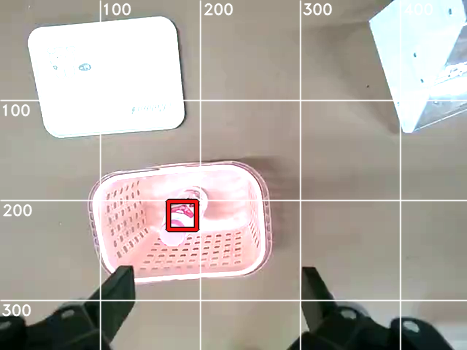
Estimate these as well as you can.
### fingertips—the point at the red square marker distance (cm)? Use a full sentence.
Measured from the fingertips, the point at the red square marker is 31.9 cm away.

